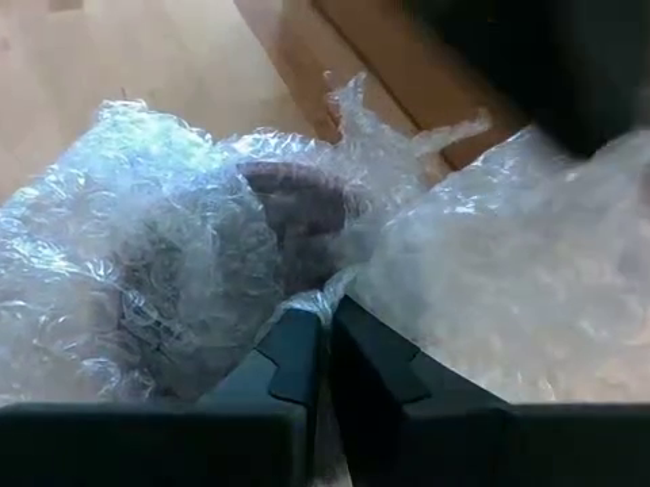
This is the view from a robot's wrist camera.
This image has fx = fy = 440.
The surface at <10, 100> is at a depth of 0.208 metres.
The surface at <275, 341> has a depth from the camera of 0.078 metres.
The distance between the lens and the surface at <370, 336> is 0.081 metres.
Going straight from the surface at <10, 100> to the surface at <275, 341> covers 0.217 metres.
Relative to the camera, the surface at <12, 30> sits at a depth of 0.227 metres.
